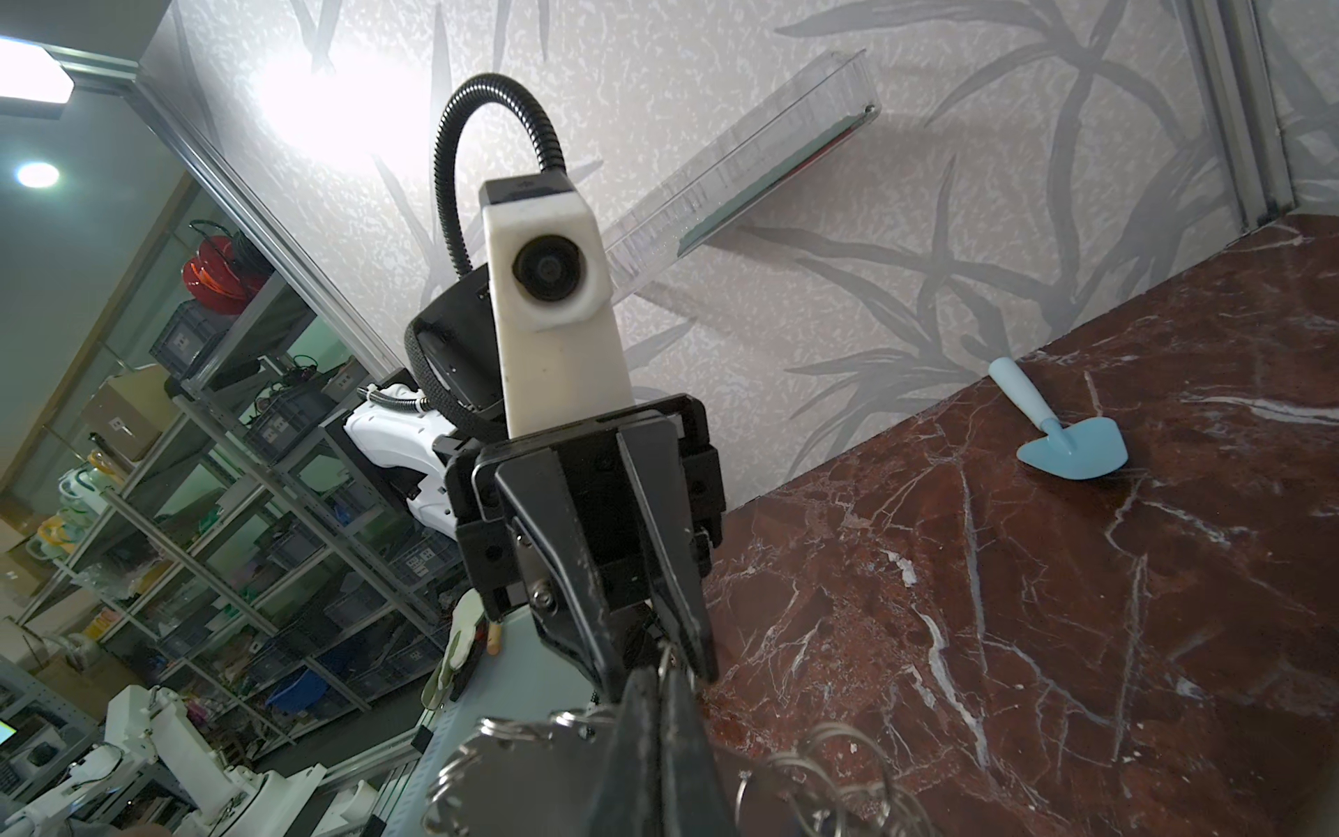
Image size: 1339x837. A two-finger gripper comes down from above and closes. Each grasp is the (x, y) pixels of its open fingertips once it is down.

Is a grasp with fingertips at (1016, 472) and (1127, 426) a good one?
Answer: Yes

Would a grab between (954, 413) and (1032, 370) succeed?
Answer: No

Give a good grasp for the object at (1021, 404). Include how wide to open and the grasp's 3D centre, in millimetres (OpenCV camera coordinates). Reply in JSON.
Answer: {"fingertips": [[1015, 440], [1077, 402]], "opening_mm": 63, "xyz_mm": [386, 0, 462]}

